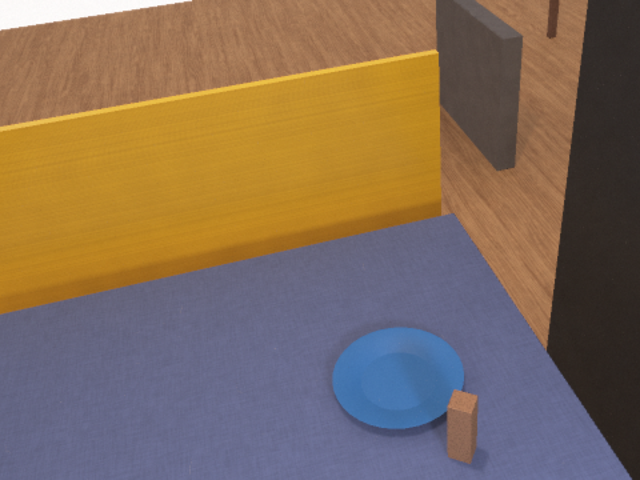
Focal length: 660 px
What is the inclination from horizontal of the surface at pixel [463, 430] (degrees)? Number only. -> 90
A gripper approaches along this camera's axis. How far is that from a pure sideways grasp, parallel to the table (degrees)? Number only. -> 36
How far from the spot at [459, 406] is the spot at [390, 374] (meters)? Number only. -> 0.209
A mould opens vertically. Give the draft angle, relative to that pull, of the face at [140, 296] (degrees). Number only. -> 90
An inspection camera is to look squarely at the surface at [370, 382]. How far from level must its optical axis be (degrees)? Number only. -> 90
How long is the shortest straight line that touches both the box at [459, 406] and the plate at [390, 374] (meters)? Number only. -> 0.034
